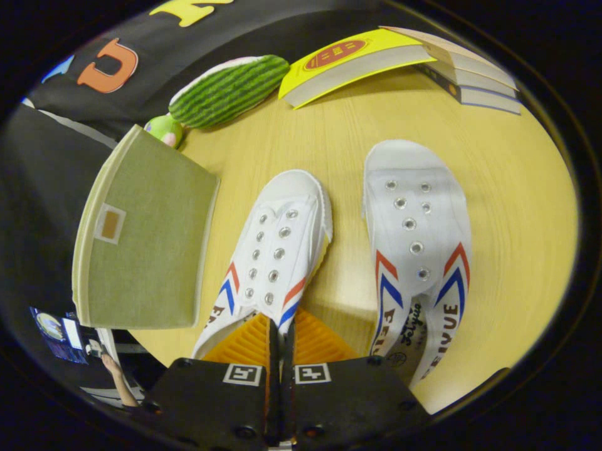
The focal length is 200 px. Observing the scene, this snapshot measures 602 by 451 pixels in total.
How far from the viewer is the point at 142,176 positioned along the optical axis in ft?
0.563

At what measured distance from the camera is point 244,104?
0.316 meters

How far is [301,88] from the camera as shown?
0.823 feet

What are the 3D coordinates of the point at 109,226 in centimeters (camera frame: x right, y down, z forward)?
(-19.0, 0.0, 13.2)

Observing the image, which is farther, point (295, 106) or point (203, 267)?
point (295, 106)

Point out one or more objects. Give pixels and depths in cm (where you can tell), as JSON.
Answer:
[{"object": "olive fabric storage box", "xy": [150, 250], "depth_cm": 18.0}, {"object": "wooden table", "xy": [501, 206]}, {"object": "small green toy", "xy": [165, 128], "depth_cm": 38.9}, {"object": "striped green watermelon-like plush", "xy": [228, 88], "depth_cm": 26.5}, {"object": "yellow book", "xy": [350, 59]}]

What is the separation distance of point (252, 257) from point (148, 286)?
5.60 inches

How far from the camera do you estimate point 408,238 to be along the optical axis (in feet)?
0.393

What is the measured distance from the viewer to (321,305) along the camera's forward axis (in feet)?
0.589

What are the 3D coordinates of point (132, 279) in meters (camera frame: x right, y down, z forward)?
(-0.178, 0.066, 0.151)

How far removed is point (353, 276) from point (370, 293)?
0.081ft

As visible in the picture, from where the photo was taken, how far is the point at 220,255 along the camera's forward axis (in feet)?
0.818

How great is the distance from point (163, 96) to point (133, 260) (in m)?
0.717

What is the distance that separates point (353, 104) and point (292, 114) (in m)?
0.104

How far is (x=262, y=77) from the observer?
10.80 inches

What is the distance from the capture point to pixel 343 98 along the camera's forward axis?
26.1 centimetres

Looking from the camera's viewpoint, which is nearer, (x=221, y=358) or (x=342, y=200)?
(x=221, y=358)

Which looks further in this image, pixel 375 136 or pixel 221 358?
pixel 375 136
